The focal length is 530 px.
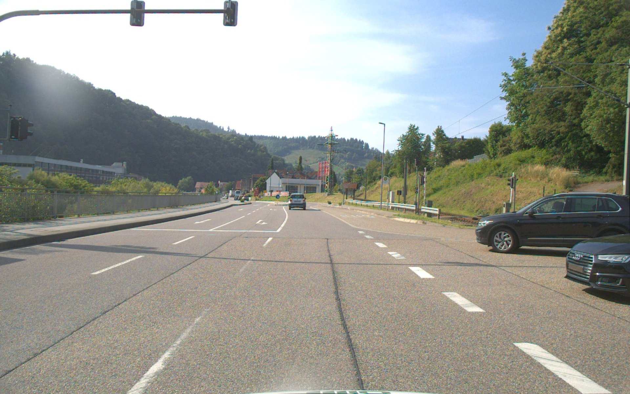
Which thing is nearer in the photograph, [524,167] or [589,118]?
[589,118]

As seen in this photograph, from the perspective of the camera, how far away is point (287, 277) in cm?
980

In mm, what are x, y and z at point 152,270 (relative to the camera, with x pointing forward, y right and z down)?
(10413, -3295, 1437)

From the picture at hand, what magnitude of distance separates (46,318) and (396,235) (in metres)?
15.5

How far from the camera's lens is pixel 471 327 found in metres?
6.27

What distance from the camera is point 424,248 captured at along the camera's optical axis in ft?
51.2

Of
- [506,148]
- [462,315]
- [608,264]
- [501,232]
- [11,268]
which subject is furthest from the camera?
[506,148]

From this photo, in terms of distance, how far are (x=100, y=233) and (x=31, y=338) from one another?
14.2 m

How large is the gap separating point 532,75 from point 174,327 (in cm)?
5179

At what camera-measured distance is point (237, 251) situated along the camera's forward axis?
46.1 ft

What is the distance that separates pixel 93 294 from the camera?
785 cm

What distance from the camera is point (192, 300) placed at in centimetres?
756

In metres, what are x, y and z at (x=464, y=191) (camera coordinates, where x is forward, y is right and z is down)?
(61.14, 16.61, -0.22)

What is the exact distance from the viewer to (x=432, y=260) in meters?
12.8

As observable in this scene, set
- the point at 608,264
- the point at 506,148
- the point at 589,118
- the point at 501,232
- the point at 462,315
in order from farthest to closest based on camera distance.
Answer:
the point at 506,148 → the point at 589,118 → the point at 501,232 → the point at 608,264 → the point at 462,315

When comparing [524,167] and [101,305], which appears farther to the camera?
[524,167]

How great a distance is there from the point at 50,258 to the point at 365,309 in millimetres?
8101

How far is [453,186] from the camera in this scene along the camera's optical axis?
7424 centimetres

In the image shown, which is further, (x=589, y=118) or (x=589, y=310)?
(x=589, y=118)

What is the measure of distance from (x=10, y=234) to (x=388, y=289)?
466 inches

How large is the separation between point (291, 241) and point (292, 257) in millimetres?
4453

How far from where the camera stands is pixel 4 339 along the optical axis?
5478 millimetres

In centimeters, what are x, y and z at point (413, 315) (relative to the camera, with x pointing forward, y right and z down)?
(698, 123, 152)
